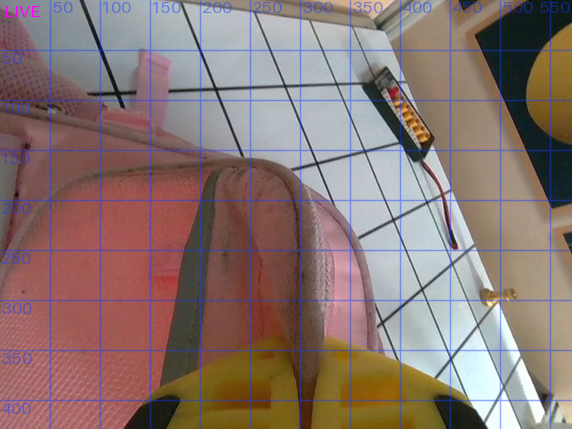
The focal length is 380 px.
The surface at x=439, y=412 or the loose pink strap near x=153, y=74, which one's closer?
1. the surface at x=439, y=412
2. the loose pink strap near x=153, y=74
1.
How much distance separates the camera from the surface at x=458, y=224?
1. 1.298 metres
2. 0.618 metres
2.
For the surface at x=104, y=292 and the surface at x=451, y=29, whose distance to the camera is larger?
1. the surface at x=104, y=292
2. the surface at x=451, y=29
2.
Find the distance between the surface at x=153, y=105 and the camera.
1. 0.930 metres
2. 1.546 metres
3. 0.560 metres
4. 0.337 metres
4.
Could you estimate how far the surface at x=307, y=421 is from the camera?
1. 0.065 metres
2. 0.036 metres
1.
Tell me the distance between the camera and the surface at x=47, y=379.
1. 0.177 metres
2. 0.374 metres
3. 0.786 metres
1.
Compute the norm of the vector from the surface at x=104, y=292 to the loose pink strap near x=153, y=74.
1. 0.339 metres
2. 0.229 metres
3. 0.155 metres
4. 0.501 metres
2.
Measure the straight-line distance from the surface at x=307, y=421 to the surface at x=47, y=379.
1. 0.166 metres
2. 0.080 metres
1.
